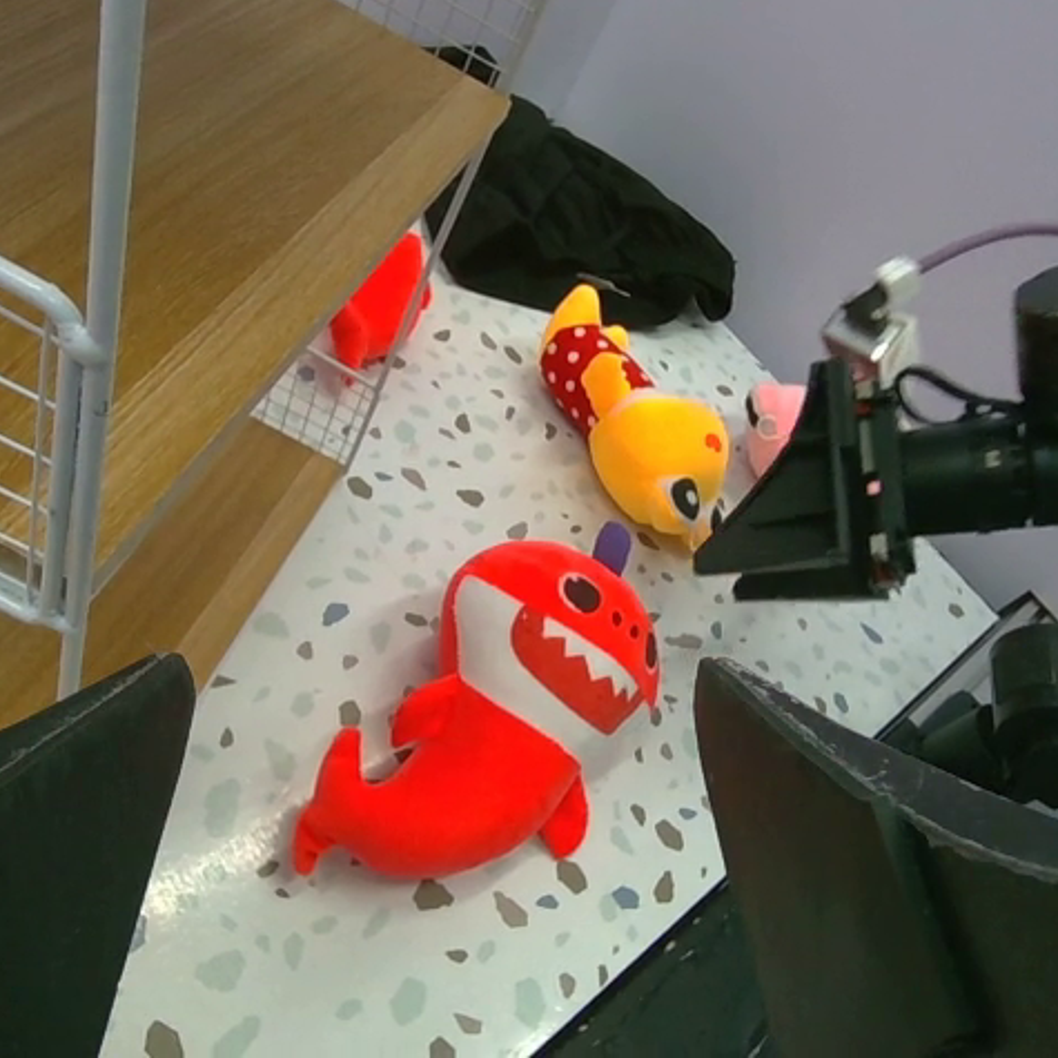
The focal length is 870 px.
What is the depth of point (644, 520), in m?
0.59
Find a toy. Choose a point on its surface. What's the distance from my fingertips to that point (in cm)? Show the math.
Where the fingertips would meet: pixel (440, 674), depth ≈ 14.8 cm
Toy: pixel (546, 633), depth ≈ 41.6 cm
Forward = object depth − fingertip depth = 41.6 − 14.8 = 26.8 cm
Right of the fingertips ≈ 3.6 cm
Down from the fingertips ≈ 2.5 cm
Distance = √(forward² + right² + down²) = √(26.8² + 3.6² + 2.5²) = 27.2 cm
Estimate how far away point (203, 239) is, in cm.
23.4
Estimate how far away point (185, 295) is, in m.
0.22
